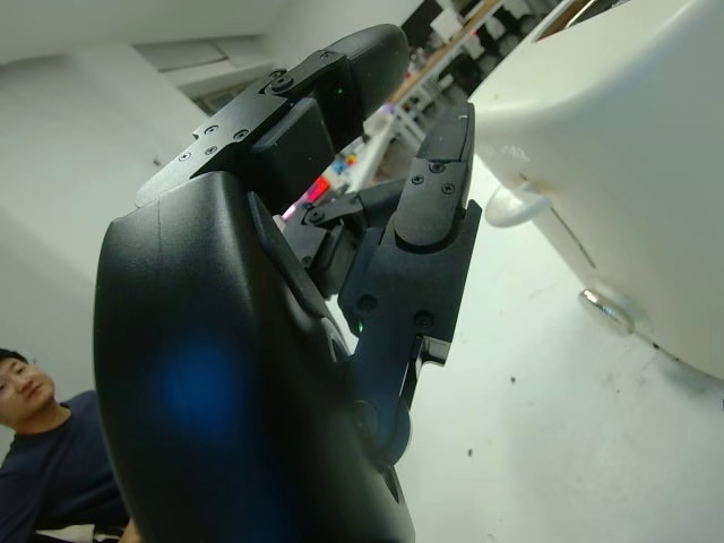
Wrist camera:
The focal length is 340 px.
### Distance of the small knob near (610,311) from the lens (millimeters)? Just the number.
167

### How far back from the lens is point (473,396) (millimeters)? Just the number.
260

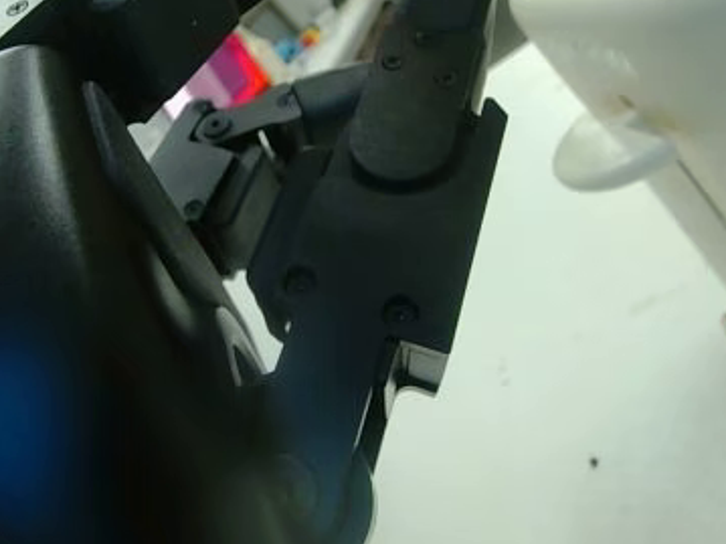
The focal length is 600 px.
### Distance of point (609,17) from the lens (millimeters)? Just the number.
131

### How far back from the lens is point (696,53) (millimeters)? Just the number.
119

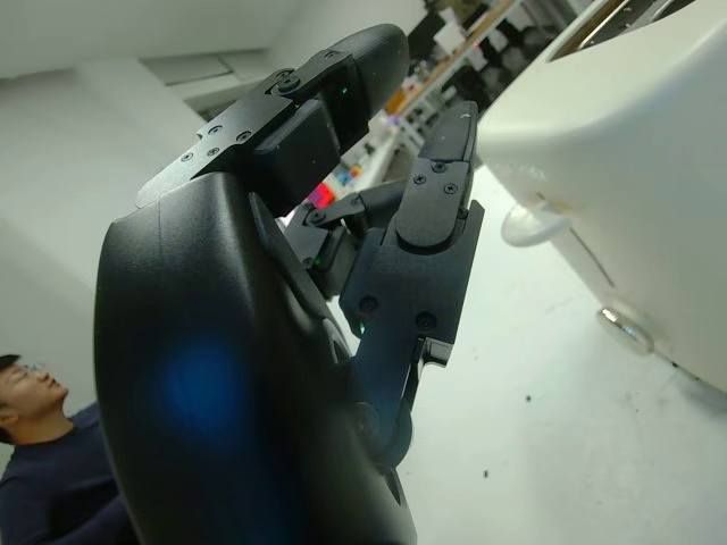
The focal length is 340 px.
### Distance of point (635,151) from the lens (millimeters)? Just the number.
100

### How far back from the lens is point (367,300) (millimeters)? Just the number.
81

